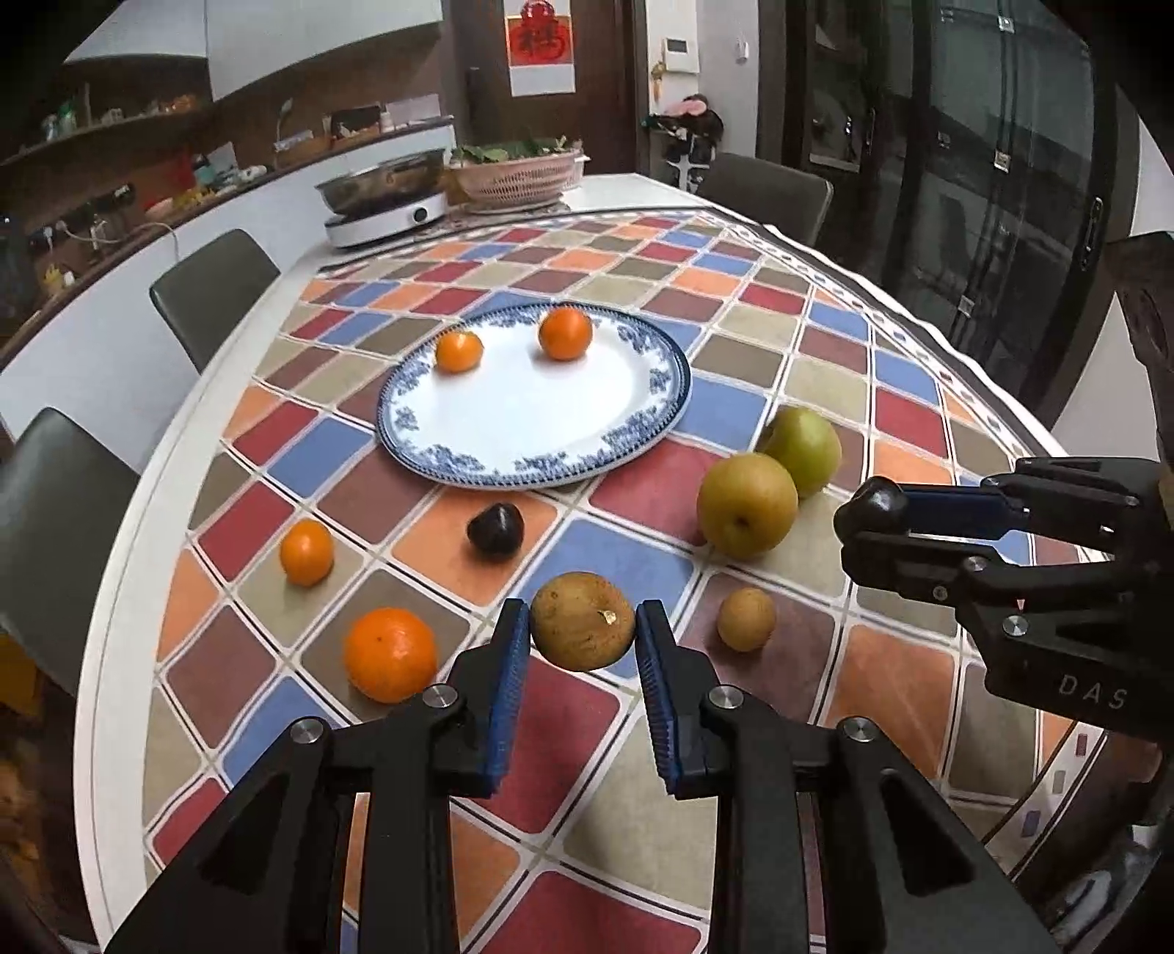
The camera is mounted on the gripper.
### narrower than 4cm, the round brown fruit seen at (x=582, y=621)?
Yes

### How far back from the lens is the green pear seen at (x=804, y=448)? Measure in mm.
It's roughly 205mm from the lens.

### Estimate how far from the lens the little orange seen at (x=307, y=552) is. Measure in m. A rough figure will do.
Somewhere near 0.20m.

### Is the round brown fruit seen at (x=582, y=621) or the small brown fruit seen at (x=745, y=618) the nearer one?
The round brown fruit is the nearer one.

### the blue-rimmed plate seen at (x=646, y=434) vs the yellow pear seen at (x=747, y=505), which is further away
The more distant is the blue-rimmed plate.

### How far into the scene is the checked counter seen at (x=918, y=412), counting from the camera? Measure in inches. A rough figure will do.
About 11in from the camera.

